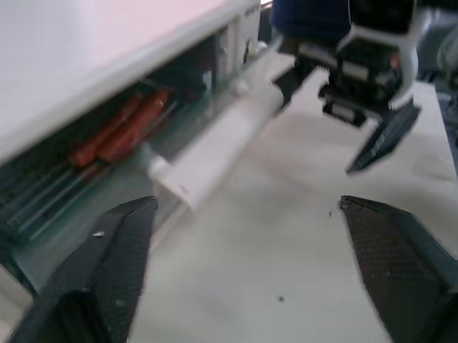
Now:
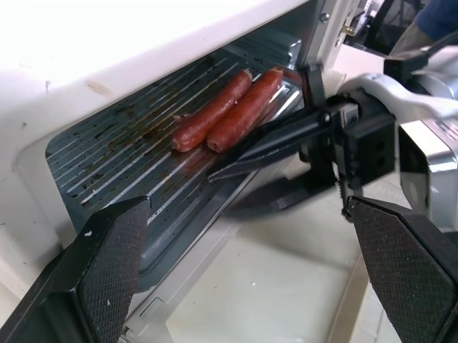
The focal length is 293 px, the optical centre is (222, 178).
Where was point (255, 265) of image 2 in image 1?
[192, 271]
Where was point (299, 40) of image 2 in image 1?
[210, 72]
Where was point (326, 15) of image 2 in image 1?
[224, 50]
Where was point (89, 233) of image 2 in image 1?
on the gripper
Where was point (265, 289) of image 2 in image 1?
[200, 290]
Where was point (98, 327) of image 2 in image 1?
on the gripper
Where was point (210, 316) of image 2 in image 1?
[149, 319]
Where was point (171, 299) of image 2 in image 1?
hidden
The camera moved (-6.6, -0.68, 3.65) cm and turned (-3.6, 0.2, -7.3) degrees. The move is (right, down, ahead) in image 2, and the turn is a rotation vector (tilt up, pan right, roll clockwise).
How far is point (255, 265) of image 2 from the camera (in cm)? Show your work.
In image 1: (192, 271)
Lens distortion: small
Corrected for the turn = (192, 271) rotated by (3.6, -0.2, 7.3) degrees = (181, 247)
Shift in x = 181 - 255 = -74 px
Pixels from centre = 181 - 222 = -41 px
Depth = (focal length · move right - pixels from centre · move ahead) / shift = (293 · (-6.6) - (-41) · 3.65) / (-74) = (-1933.8 - (-149.65)) / (-74) = -1784.15 / (-74) = 24.1 cm
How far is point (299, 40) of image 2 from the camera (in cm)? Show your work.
In image 1: (210, 72)
Lens distortion: small
Corrected for the turn = (210, 72) rotated by (3.6, -0.2, 7.3) degrees = (224, 50)
Shift in x = 224 - 299 = -75 px
Pixels from centre = 224 - 222 = 2 px
Depth = (focal length · move right - pixels from centre · move ahead) / shift = (293 · (-6.6) - 2 · 3.65) / (-75) = (-1933.8 - 7.3) / (-75) = -1941.1 / (-75) = 25.9 cm
